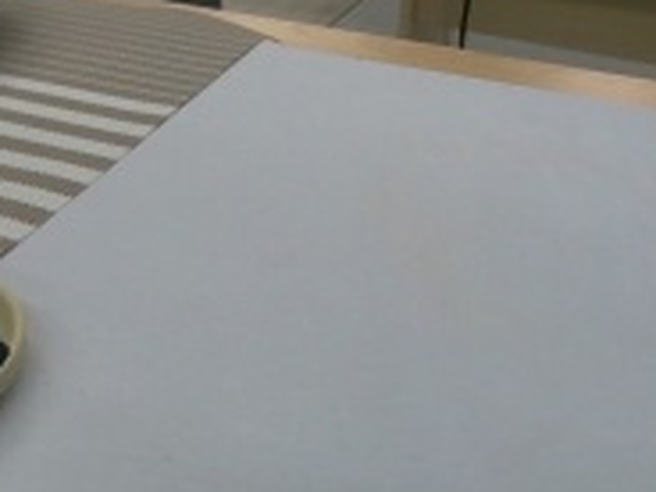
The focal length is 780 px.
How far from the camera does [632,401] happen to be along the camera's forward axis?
0.23 metres

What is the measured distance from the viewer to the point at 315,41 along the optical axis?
1.727ft

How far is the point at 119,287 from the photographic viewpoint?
26.2cm

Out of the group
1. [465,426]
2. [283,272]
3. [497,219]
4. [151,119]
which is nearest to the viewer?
[465,426]

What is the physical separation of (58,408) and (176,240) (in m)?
0.09

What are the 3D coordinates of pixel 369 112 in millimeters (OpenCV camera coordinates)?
(21, -67, 387)

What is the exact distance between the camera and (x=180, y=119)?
36.9 cm

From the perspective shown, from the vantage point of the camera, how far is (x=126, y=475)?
0.656 feet

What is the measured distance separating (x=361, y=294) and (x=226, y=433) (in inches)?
2.98

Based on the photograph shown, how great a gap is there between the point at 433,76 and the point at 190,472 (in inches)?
11.58

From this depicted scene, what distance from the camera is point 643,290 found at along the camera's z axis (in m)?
0.28

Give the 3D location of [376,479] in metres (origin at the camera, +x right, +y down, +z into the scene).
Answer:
(0.012, 0.060, 0.204)

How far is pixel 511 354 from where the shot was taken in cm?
24.6

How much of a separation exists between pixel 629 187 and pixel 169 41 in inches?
10.75

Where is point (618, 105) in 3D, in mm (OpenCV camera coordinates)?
(156, -76, 415)

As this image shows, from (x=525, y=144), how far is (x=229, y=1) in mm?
2618

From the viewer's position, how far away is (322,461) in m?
0.21

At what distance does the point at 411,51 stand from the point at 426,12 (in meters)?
1.11

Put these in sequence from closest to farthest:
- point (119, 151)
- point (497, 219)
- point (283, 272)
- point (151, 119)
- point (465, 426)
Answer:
1. point (465, 426)
2. point (283, 272)
3. point (497, 219)
4. point (119, 151)
5. point (151, 119)

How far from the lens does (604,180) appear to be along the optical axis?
346 millimetres

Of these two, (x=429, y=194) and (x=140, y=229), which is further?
(x=429, y=194)

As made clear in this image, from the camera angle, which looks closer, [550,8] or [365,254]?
[365,254]

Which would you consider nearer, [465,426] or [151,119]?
[465,426]
